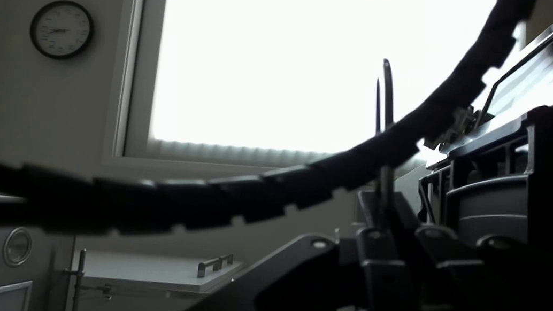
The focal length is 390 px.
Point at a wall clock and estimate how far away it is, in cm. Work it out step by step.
Position in the image: (61, 29)
Edges: (30, 30), (93, 30)
Span in pixels = 93 - 30 = 63 px
True span ≈ 25.2 cm
Depth = focal length * true span / span in pixels = 390 * 25.2 / 63 = 156.0 cm
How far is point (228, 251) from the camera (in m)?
1.522
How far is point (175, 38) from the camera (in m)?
1.729
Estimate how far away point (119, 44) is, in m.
1.640
